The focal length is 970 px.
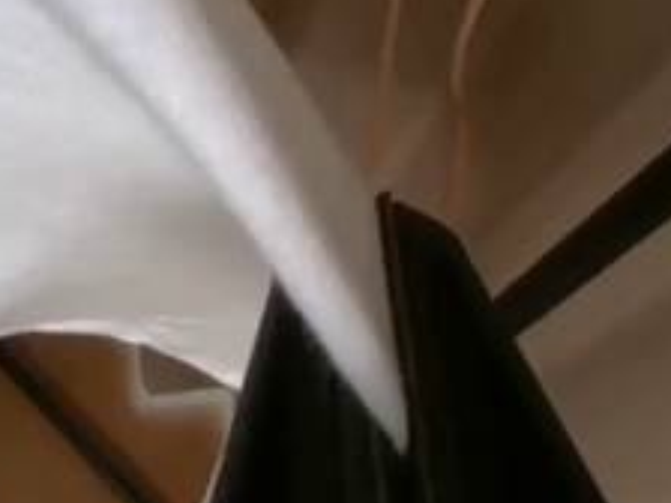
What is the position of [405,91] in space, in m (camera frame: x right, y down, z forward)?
(0.055, -0.125, 0.767)

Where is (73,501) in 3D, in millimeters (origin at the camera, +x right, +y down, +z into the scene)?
(-334, 319, 1214)

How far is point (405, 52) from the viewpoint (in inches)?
29.22

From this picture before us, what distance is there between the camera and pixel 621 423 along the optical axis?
804 mm

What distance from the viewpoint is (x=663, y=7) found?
22.43 inches

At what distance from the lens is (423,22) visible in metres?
0.716

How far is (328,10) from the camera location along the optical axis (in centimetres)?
77.1

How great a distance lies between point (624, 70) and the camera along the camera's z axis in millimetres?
608

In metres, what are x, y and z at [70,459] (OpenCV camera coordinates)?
(-0.344, 0.270, 1.238)

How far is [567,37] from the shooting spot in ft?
2.063

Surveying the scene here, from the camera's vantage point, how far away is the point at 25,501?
3.912 ft

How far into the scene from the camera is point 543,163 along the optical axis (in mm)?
691
